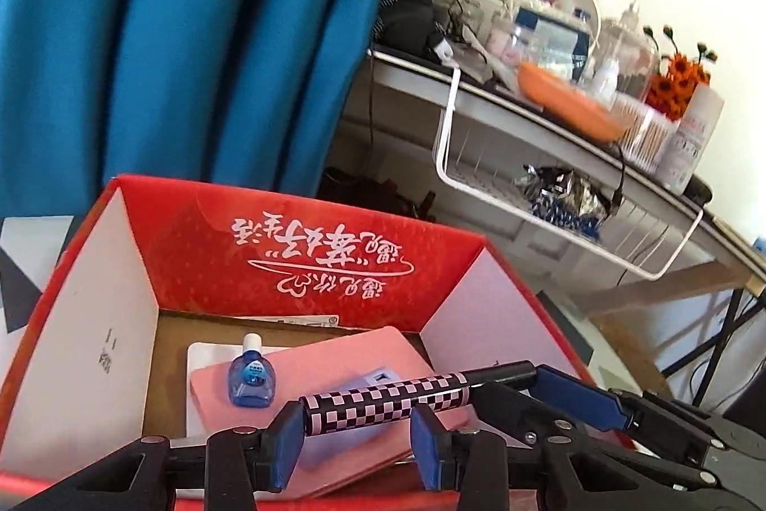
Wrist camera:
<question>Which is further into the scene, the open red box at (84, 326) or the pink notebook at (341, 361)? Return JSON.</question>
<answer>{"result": "pink notebook"}</answer>
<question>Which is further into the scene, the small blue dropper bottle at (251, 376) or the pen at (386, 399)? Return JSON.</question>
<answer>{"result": "small blue dropper bottle"}</answer>
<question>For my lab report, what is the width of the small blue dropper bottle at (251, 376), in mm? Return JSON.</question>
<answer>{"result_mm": 28}</answer>
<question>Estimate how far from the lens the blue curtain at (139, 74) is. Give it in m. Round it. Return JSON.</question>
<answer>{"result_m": 0.29}</answer>
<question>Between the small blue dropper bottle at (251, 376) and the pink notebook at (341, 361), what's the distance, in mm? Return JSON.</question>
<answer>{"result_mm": 78}</answer>
